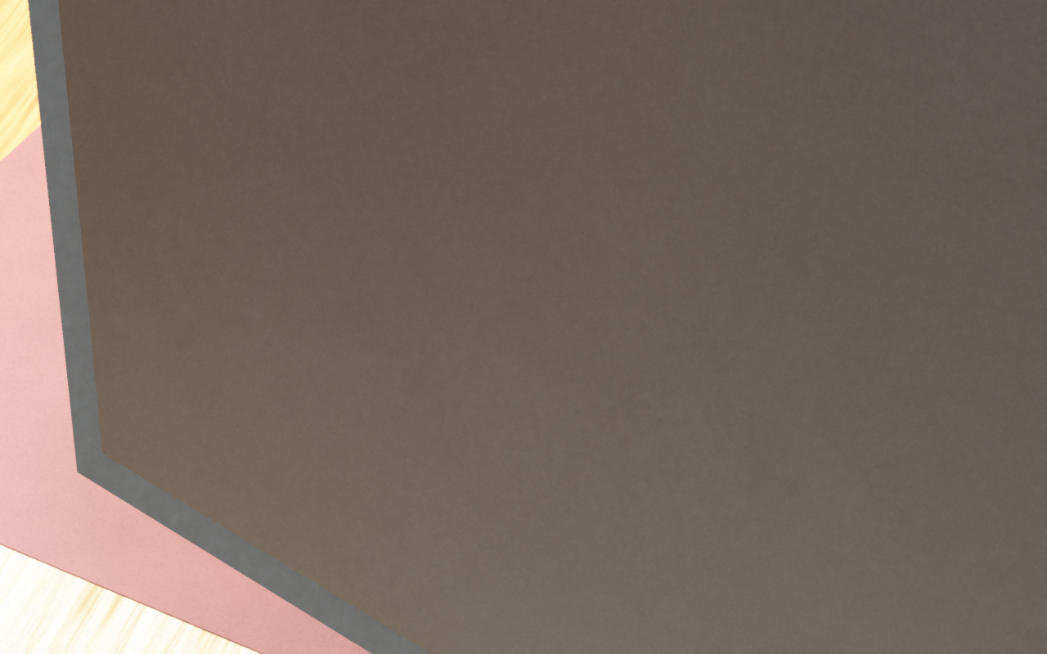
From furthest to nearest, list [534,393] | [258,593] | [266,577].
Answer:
[258,593] > [266,577] > [534,393]

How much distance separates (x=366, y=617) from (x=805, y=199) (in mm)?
180

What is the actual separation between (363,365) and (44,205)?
14.73 inches

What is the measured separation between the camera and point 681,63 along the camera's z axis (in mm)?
528

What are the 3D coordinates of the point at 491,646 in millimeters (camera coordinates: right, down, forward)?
(-6, 60, 646)

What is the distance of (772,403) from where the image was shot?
0.556 meters

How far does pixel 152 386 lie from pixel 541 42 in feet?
0.528

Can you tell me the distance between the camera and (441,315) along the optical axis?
23.73 inches

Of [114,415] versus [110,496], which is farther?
[110,496]

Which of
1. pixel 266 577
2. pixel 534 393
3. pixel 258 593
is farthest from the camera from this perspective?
pixel 258 593

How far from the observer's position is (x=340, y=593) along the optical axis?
0.671 metres

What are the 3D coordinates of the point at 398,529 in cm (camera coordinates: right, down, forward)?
(-2.3, 3.8, 64.6)

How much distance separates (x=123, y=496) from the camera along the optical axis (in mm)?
708

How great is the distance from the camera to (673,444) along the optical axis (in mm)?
578

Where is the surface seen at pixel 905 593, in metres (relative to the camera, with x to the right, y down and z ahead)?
(0.062, 0.043, 0.558)

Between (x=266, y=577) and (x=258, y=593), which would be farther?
(x=258, y=593)

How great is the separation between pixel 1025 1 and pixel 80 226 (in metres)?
0.246

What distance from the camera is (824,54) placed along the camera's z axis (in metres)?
0.507

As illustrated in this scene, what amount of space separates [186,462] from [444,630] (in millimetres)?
68

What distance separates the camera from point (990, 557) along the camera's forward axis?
540 millimetres

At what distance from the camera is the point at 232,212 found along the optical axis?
629 mm

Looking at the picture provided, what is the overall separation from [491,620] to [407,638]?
2.8cm

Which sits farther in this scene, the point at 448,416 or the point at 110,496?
the point at 110,496
